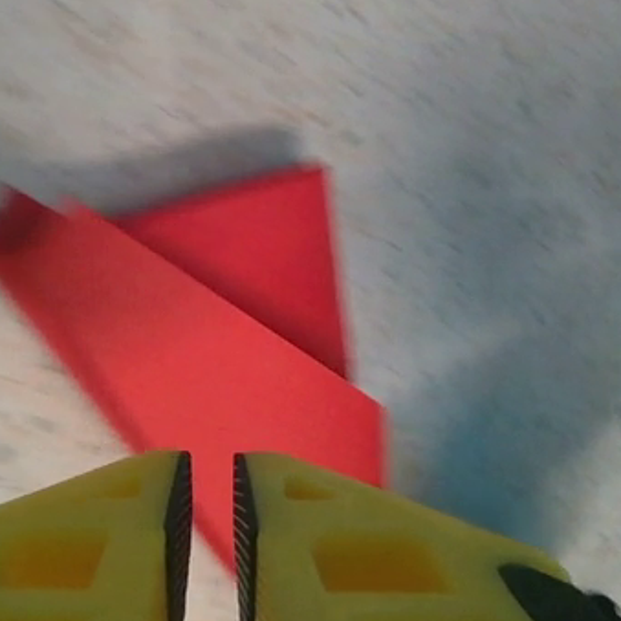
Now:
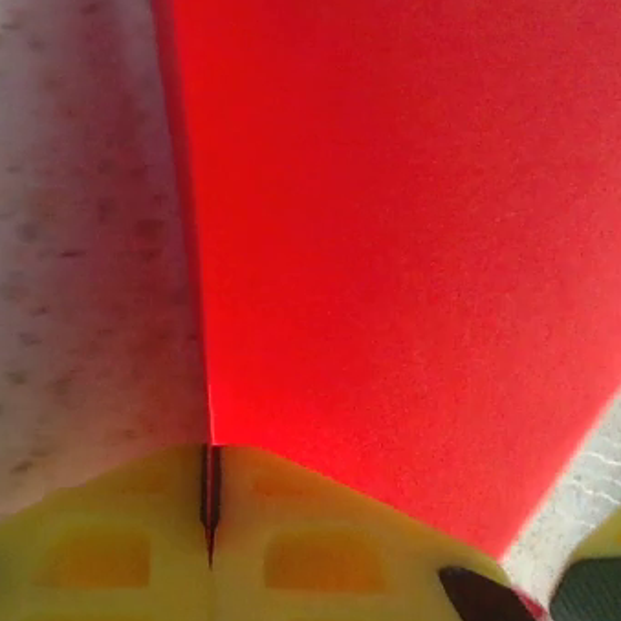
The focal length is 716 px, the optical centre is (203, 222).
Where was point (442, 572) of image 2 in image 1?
on the gripper
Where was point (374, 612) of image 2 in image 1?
on the gripper
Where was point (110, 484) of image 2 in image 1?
on the gripper
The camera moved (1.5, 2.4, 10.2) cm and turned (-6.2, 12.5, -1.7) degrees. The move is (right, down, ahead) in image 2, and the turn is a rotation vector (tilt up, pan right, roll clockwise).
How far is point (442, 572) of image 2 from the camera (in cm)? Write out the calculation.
Match in image 1: it moves with the camera, so can't triangulate
Estimated depth ≈ 6.2 cm
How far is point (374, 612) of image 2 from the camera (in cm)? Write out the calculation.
Match in image 1: it moves with the camera, so can't triangulate
Estimated depth ≈ 5.7 cm
